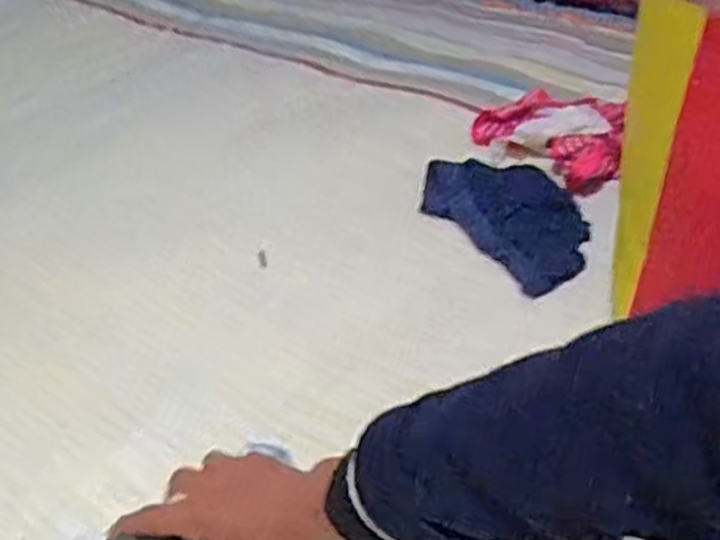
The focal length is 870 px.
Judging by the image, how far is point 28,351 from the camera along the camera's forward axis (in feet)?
2.453

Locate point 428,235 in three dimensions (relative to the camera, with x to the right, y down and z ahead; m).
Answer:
(0.066, -0.033, 0.831)

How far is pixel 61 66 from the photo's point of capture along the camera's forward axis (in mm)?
1235

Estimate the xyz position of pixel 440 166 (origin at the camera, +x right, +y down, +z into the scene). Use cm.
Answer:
(8.3, -10.7, 89.9)

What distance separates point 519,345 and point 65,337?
0.388 m

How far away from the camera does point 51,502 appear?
0.624 m

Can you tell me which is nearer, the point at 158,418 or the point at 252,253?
the point at 158,418

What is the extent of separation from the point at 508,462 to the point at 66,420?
0.420 m

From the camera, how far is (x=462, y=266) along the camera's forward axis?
789mm

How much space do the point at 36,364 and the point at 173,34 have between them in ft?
2.308

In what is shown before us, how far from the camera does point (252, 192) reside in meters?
0.921

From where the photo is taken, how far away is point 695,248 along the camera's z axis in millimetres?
617

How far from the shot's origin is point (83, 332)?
0.766 meters

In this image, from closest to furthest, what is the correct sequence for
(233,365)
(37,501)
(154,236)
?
(37,501), (233,365), (154,236)

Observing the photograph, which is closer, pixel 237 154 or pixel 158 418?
pixel 158 418

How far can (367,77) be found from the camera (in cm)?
109.7

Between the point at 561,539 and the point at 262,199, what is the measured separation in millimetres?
575

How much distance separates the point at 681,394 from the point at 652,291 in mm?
334

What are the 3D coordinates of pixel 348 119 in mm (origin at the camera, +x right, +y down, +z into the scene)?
(-14, -176, 1010)

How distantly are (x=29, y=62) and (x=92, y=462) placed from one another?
0.760 meters

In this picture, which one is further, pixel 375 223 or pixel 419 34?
pixel 419 34

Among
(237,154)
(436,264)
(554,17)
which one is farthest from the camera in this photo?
(554,17)

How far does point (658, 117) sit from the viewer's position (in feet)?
1.933
